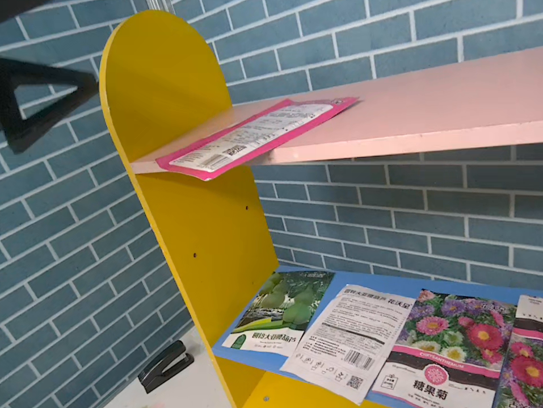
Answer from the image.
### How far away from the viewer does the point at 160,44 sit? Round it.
48 cm

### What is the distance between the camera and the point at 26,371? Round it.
67 cm

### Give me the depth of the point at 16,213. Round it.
65 cm

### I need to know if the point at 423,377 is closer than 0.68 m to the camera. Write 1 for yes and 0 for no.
1

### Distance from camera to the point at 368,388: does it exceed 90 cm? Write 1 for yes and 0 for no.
0

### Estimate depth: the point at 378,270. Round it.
78 cm

